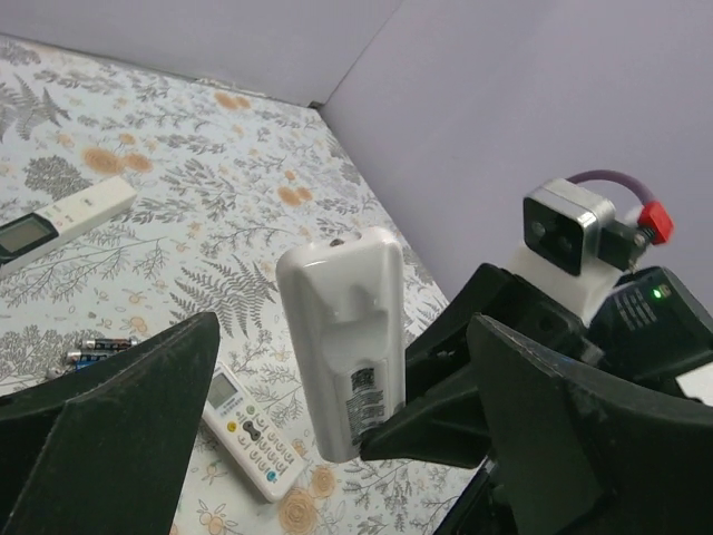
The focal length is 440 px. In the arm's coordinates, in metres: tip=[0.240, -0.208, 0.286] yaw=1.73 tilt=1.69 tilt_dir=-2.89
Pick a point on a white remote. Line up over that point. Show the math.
White remote: pixel (234, 417)
Spot straight below the gripper: (93, 529)
Gap right in the picture ≈ 0.070 m
Gap up in the picture ≈ 0.096 m
Picture right, in the arm's axes = (cos(yaw), sin(yaw)) = (cos(1.73), sin(1.73)) = (-0.159, 0.987)
Picture up, in the arm's axes = (-sin(yaw), cos(yaw)) = (-0.987, -0.159)
Move = gap right × picture right + gap up × picture up = 0.070 × (-0.159, 0.987) + 0.096 × (-0.987, -0.159) = (-0.106, 0.054) m
New position = tip + move = (0.240, -0.208) + (-0.106, 0.054) = (0.134, -0.154) m
Distance to move = √((-0.106)² + 0.054²) = 0.119 m
Already lined up (within 0.02 m)? 0.119 ≥ 0.02, so no
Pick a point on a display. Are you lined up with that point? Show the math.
Display: pixel (20, 234)
Spot straight below the gripper: (93, 529)
Gap right in the picture ≈ -0.143 m
Gap up in the picture ≈ 0.176 m
Picture right, in the arm's axes = (cos(yaw), sin(yaw)) = (cos(1.73), sin(1.73)) = (-0.159, 0.987)
Picture up, in the arm's axes = (-sin(yaw), cos(yaw)) = (-0.987, -0.159)
Move = gap right × picture right + gap up × picture up = -0.143 × (-0.159, 0.987) + 0.176 × (-0.987, -0.159) = (-0.151, -0.169) m
New position = tip + move = (0.240, -0.208) + (-0.151, -0.169) = (0.089, -0.377) m
Distance to move = √((-0.151)² + (-0.169)²) = 0.227 m
Lined up (within 0.02 m)? 0.227 ≥ 0.02, so no
